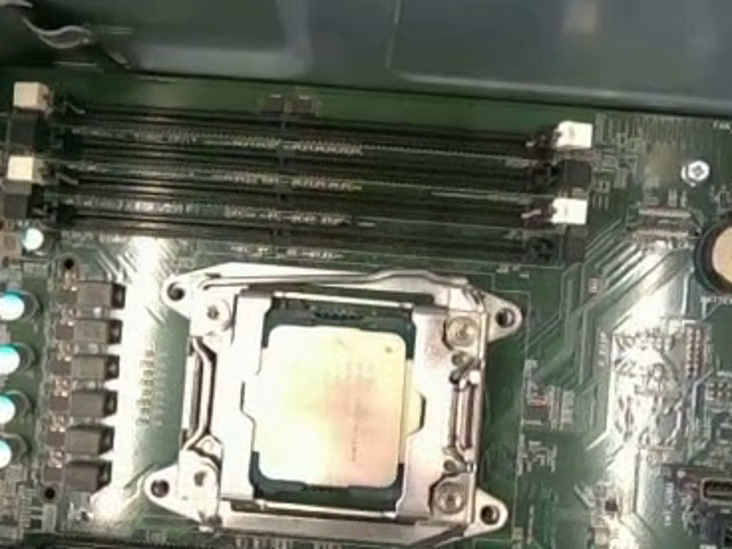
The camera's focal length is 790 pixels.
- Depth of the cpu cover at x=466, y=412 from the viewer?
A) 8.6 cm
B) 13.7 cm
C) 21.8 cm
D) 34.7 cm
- C
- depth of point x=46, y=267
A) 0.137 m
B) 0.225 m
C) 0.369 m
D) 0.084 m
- B
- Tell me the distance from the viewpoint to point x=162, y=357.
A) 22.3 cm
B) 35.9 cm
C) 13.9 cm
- A
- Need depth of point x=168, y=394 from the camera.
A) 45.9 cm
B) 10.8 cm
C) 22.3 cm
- C
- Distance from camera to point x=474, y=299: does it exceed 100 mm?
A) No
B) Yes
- B
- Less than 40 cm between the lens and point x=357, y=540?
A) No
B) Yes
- B
